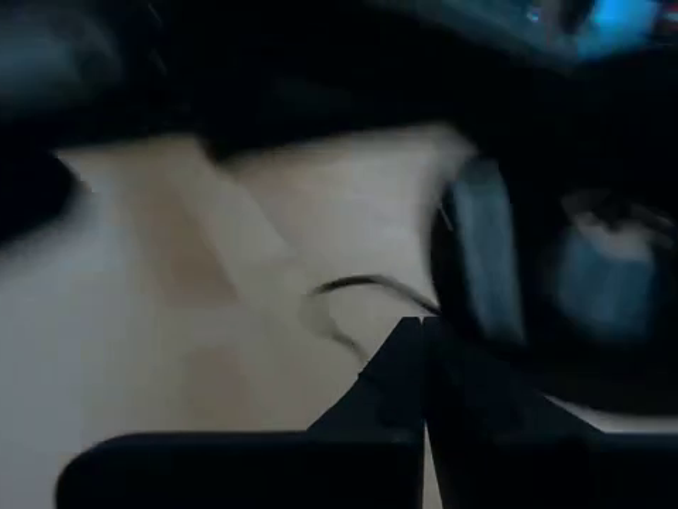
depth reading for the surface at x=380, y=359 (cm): 8.0
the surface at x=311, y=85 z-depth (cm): 10.0
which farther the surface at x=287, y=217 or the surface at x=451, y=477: surface at x=287, y=217
